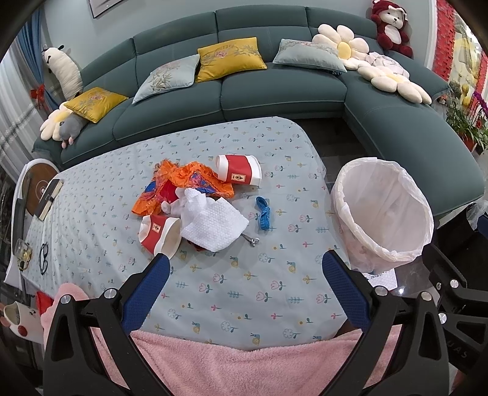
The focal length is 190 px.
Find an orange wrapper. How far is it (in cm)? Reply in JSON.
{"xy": [183, 182], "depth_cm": 32.8}
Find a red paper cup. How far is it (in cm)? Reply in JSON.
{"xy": [158, 233], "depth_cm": 32.3}
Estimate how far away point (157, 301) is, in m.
0.276
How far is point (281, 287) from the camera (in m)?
0.275
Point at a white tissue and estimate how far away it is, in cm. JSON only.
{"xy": [213, 222], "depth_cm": 28.6}
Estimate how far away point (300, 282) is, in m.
0.275
